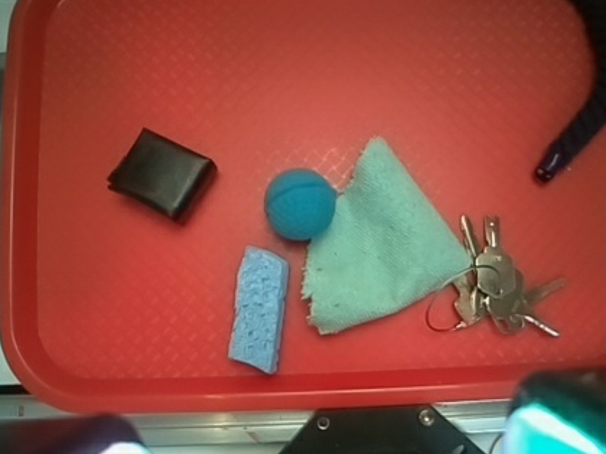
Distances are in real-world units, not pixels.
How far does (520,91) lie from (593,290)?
13.6cm

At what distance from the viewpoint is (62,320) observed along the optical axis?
0.949 ft

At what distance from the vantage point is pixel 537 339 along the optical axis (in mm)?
276

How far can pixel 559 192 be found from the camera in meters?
0.291

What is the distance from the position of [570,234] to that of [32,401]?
34.9cm

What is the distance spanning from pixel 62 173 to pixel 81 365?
11.9cm

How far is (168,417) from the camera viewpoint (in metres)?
0.276

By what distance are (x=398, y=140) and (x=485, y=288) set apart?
10.6 cm

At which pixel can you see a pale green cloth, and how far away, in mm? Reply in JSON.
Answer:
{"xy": [384, 239], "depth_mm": 273}

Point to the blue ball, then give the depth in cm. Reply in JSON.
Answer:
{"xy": [299, 202], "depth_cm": 25.6}

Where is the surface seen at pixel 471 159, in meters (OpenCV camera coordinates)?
(0.105, -0.043, 0.296)

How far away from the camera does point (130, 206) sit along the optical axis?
0.983ft

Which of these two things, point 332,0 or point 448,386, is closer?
point 448,386

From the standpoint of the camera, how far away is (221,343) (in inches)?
11.15

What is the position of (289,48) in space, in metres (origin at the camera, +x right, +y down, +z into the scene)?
(-0.009, -0.114, 0.313)

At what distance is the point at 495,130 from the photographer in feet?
0.982

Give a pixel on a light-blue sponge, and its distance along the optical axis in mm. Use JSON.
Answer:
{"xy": [257, 307], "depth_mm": 268}

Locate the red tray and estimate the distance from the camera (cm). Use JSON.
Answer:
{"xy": [103, 67], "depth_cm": 31.5}

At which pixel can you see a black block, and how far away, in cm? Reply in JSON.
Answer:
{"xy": [160, 172], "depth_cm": 28.3}

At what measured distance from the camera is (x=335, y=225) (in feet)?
0.912
